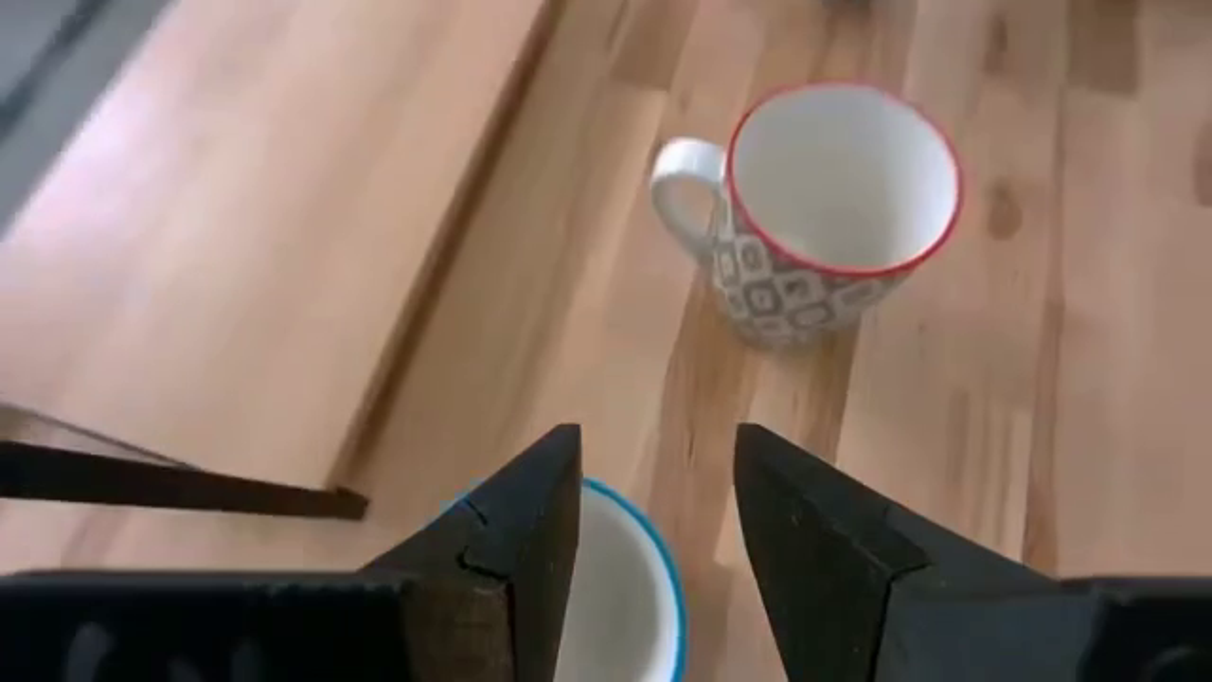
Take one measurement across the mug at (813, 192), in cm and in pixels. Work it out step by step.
Physical size ≈ 8.5 cm
Endpoints: (754, 106), (884, 295)
Apparent size = √((884 − 754)² + (295 − 106)²) = 229 px
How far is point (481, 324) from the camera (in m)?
0.314
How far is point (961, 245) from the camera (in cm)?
32.6
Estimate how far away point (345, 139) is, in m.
0.300
